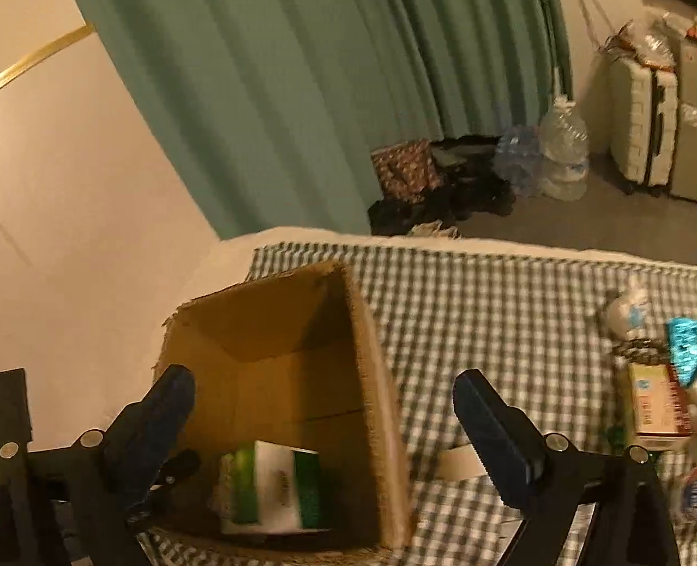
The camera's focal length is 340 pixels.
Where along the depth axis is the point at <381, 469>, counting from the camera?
19.5 centimetres.

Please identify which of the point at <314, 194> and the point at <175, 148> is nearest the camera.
The point at <175, 148>.

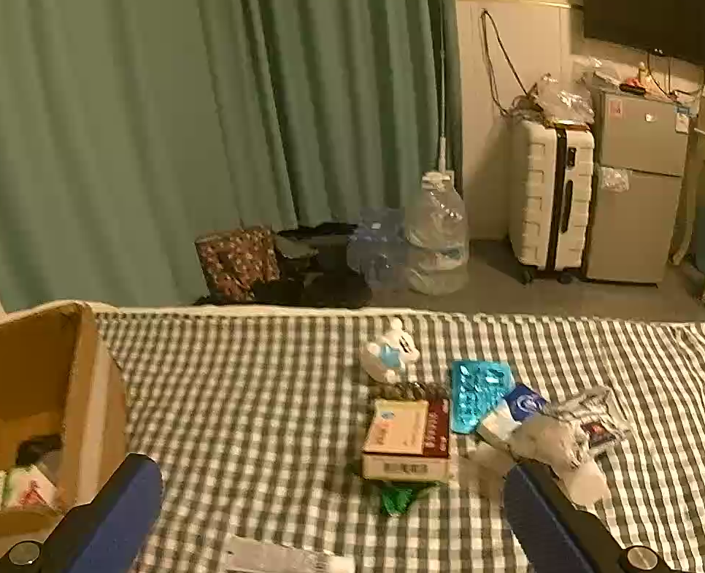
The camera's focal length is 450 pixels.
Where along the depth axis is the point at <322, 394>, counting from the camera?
47.4 centimetres.

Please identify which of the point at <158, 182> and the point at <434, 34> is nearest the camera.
The point at <158, 182>.

